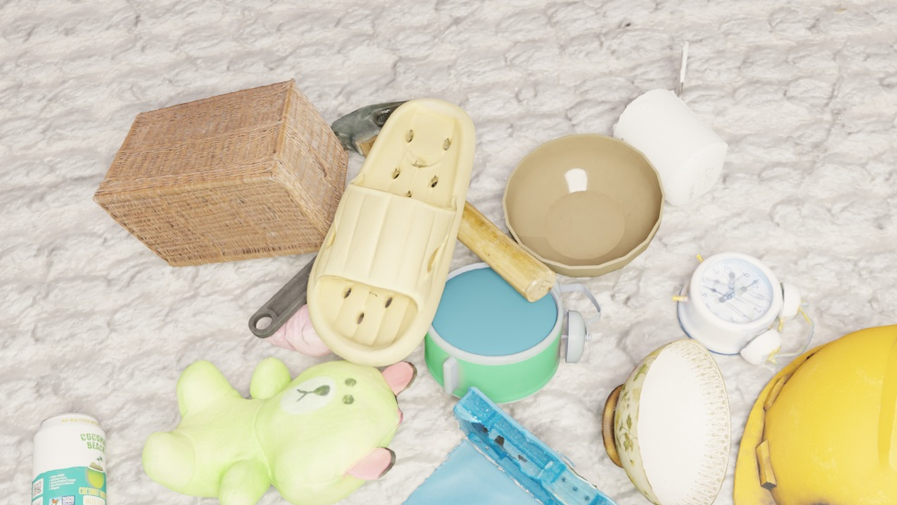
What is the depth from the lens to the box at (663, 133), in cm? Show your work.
Edges: (638, 96), (713, 188)
Real span across the view ≈ 12.0 cm
Span in pixels = √((713 - 638)² + (188 - 96)²) = 119 px
Focal length ≈ 820 px
Depth = focal length · real span / span in pixels = 820 · 12.0 / 119 = 82.7 cm
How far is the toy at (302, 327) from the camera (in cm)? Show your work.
Edges: (294, 313), (330, 354)
Real span across the view ≈ 4.9 cm
Span in pixels = √((330 - 294)² + (354 - 313)²) = 55 px
Depth = focal length · real span / span in pixels = 820 · 4.9 / 55 = 73.1 cm
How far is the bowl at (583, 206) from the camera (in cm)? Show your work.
Edges: (502, 203), (663, 203)
Real span across the view ≈ 15.5 cm
Span in pixels = 663 - 502 = 161 px
Depth = focal length · real span / span in pixels = 820 · 15.5 / 161 = 78.9 cm
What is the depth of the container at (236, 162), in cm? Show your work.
Edges: (94, 193), (343, 191)
Real span across the view ≈ 23.0 cm
Span in pixels = √((343 - 94)² + (193 - 191)²) = 249 px
Depth = focal length · real span / span in pixels = 820 · 23.0 / 249 = 75.7 cm
